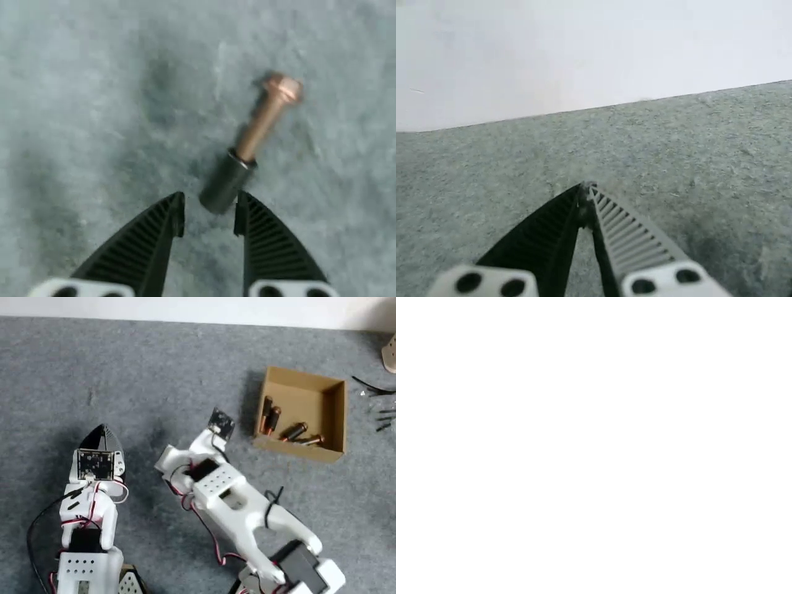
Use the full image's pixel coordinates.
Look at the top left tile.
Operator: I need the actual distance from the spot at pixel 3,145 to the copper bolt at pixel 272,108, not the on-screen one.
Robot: Just about 25.9 cm.
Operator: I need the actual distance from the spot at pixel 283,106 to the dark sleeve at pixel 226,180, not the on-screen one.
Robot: Just about 4.9 cm.
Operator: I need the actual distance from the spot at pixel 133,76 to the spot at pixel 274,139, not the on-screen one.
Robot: Just about 9.9 cm.
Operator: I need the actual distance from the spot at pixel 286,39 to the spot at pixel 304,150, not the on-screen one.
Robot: Just about 5.3 cm.
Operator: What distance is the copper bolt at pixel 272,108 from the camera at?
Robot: Depth: 13.5 cm.
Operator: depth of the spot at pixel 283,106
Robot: Around 13.5 cm.
